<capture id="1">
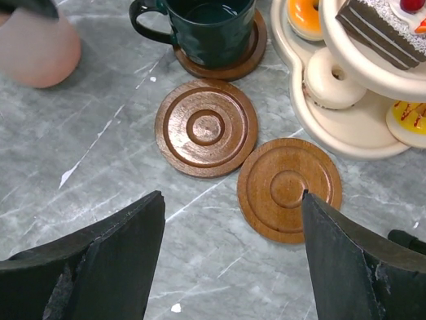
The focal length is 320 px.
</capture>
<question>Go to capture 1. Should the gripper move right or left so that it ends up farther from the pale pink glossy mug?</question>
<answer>Right.</answer>
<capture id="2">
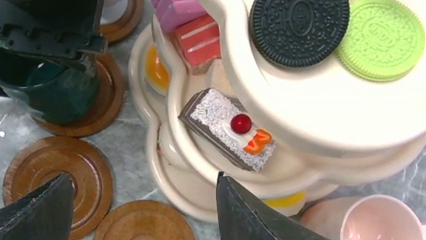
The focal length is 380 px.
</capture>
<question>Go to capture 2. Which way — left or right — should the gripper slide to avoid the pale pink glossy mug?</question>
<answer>Left.</answer>
